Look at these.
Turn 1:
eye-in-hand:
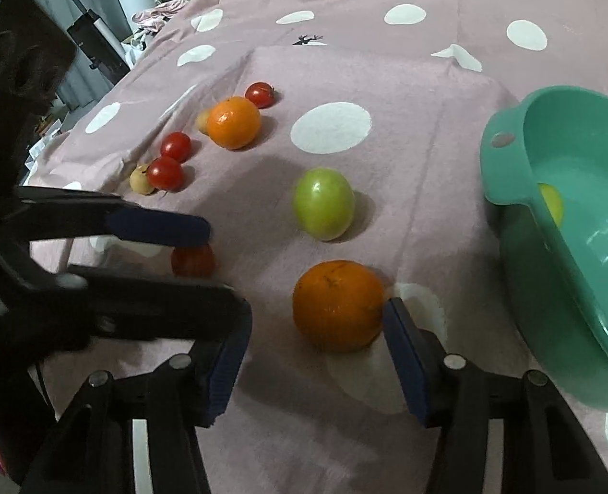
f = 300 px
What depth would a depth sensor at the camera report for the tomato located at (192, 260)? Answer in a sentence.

The scene depth at the tomato located at (192, 260) is 16.5 cm.

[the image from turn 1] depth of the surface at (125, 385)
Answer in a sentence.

Seen from the camera, the surface at (125, 385) lies at a depth of 7.0 cm.

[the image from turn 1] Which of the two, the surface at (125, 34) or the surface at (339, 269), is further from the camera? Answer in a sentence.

Out of the surface at (125, 34) and the surface at (339, 269), the one further from the camera is the surface at (125, 34).

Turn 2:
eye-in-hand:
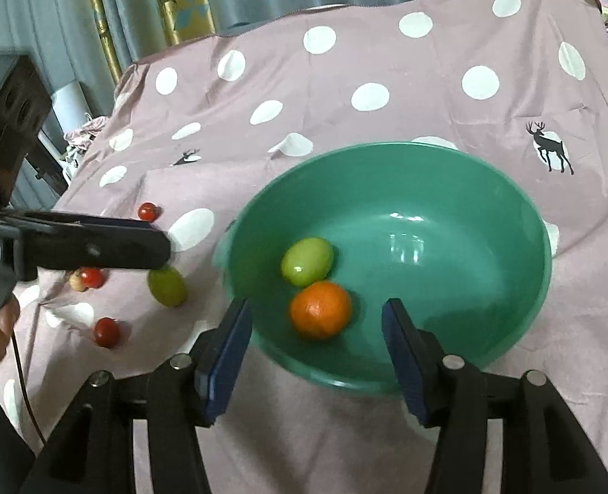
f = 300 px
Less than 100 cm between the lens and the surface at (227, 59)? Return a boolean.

true

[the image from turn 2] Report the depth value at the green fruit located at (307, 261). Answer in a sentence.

The distance between the lens and the green fruit located at (307, 261) is 22.9 cm.

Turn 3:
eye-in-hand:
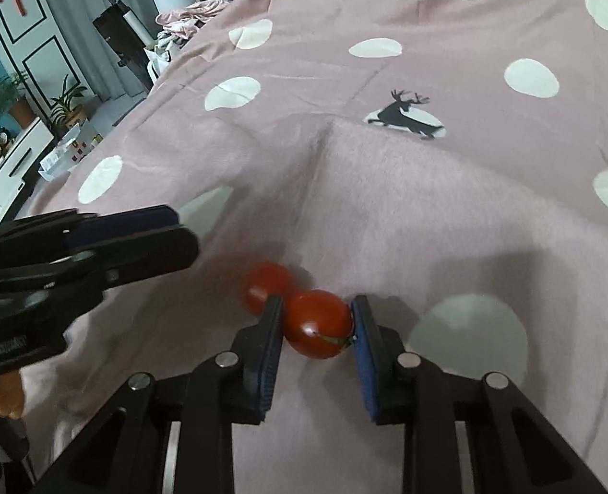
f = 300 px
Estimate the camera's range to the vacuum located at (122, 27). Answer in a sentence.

The camera is separated from the vacuum located at (122, 27) by 76.3 cm.

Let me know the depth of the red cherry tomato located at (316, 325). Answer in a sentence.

Relative to the camera, the red cherry tomato located at (316, 325) sits at a depth of 10.5 cm.

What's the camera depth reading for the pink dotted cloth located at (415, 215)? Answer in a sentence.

From the viewpoint of this photo, the pink dotted cloth located at (415, 215) is 16.4 cm away.

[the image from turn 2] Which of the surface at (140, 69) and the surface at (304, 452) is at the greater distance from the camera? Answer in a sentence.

Of the surface at (140, 69) and the surface at (304, 452), the more remote from the camera is the surface at (140, 69).

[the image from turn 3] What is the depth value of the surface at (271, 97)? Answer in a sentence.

The depth of the surface at (271, 97) is 28.2 cm.

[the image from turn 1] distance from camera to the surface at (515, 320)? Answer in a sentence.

From the look of it, the surface at (515, 320) is 12.2 cm from the camera.

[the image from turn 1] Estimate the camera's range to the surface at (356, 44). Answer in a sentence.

The scene depth at the surface at (356, 44) is 31.5 cm.

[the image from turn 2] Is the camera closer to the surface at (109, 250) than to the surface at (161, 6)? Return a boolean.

true

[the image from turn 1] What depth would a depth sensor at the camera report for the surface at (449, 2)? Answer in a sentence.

From the lens, the surface at (449, 2) is about 30.5 cm away.

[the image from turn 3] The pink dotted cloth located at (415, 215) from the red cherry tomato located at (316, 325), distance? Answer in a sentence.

distance from the pink dotted cloth located at (415, 215) to the red cherry tomato located at (316, 325) is roughly 9.7 cm

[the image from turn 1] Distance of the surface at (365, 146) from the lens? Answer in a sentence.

The surface at (365, 146) sits 21.3 cm from the camera.

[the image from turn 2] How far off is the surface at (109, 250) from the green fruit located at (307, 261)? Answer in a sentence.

The distance of the green fruit located at (307, 261) from the surface at (109, 250) is about 15.2 cm.

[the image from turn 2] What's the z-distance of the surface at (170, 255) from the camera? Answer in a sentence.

The photo places the surface at (170, 255) at a depth of 12.3 cm.

